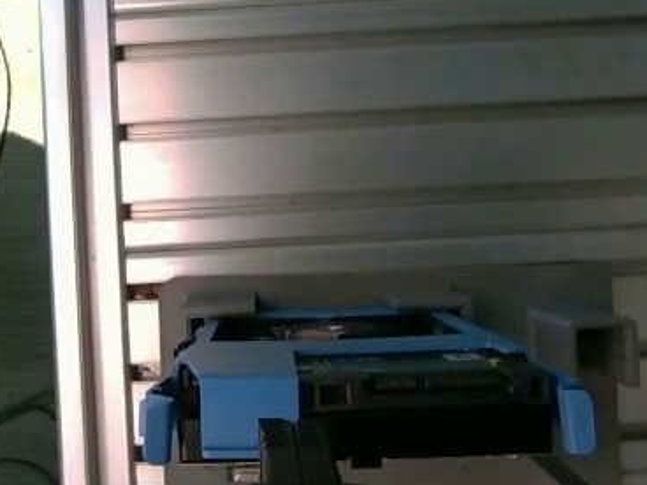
I'd like the distance from the camera to the spot at pixel (120, 115). Answer: approx. 33.4 centimetres
How far into the scene is the spot at pixel (259, 55), counting from the camera? Answer: approx. 33.9 centimetres
How far into the scene is the spot at pixel (552, 32), counting from the camera? Answer: approx. 35.0 centimetres
Checking: how far is the spot at pixel (607, 197) from my camera right now? Answer: approx. 35.6 centimetres
I'm wondering how far the spot at pixel (169, 336) is from the spot at pixel (120, 115). Answer: approx. 11.2 centimetres
Find the depth of the spot at pixel (44, 27). Answer: approx. 32.9 centimetres
How far does the spot at pixel (640, 78) lie from the point of view of this shot? Answer: approx. 35.4 centimetres
